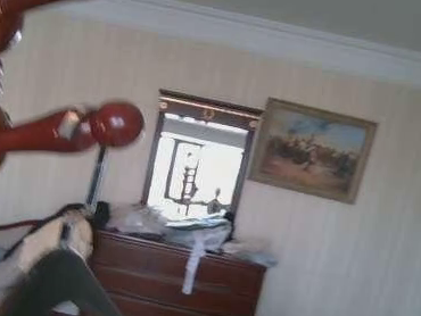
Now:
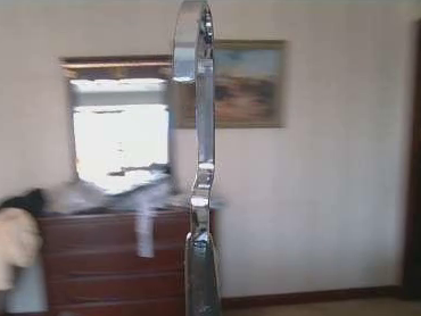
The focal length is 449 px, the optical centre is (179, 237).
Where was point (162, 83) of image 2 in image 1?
[245, 133]
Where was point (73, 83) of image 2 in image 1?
[165, 115]
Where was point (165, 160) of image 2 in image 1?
[228, 203]
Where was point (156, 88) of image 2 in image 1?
[239, 133]
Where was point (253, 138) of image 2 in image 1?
[320, 207]
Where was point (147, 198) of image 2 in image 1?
[202, 238]
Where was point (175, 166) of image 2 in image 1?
[237, 214]
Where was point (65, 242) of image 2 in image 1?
[115, 258]
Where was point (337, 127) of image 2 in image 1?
[407, 218]
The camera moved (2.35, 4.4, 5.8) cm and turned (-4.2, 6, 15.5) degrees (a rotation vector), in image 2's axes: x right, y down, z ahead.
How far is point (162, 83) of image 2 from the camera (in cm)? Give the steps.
In image 1: (245, 133)
Lens distortion: small
With the camera's turn undone = (245, 133) rotated by (4.2, -6, -15.5) degrees = (164, 91)
Disparity in y = 91 - 83 = 8 px, too small to triangulate
Depth ≈ 315.0 cm
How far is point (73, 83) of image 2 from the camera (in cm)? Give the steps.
In image 1: (165, 115)
Lens distortion: small
With the camera's turn undone = (165, 115) rotated by (4.2, -6, -15.5) degrees = (79, 92)
Disparity in y = 92 - 83 = 9 px, too small to triangulate
Depth ≈ 308.5 cm
